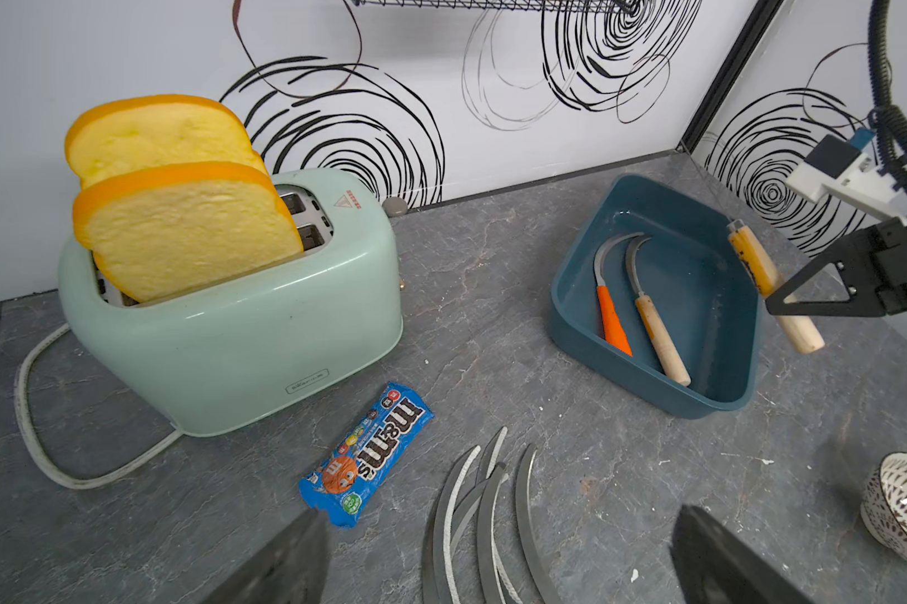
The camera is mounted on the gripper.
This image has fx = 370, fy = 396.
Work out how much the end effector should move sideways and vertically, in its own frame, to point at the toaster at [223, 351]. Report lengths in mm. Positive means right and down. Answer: [-203, 61]
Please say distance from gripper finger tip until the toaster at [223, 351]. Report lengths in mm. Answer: 271
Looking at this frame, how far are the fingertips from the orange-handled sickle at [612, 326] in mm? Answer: 421
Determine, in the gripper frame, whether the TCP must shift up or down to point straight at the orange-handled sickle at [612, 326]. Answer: down
